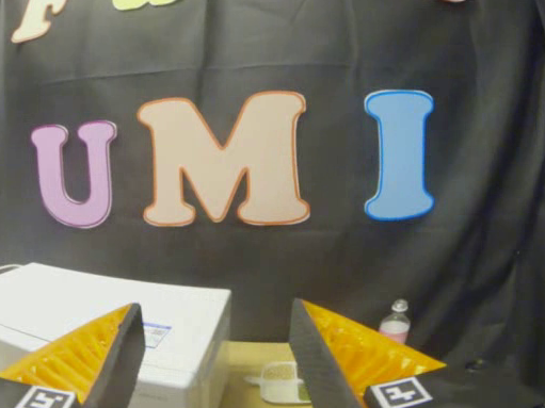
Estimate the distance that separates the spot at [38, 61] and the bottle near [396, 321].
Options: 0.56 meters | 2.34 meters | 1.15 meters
1.15 meters
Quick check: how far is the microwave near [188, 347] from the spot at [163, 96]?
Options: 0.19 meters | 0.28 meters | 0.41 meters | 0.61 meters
0.61 meters
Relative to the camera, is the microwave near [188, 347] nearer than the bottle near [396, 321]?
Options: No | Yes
Yes
